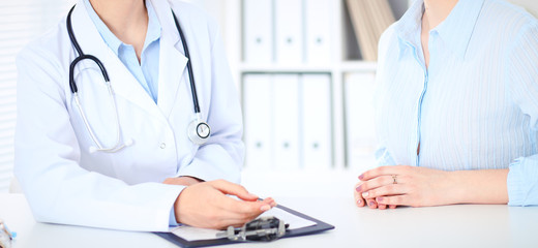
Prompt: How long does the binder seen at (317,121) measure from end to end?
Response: 32.6 centimetres

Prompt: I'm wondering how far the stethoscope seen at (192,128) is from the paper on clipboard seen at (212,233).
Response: 36.2 centimetres

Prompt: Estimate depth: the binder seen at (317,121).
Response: 273.0 centimetres

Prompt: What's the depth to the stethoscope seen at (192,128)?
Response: 157.7 centimetres

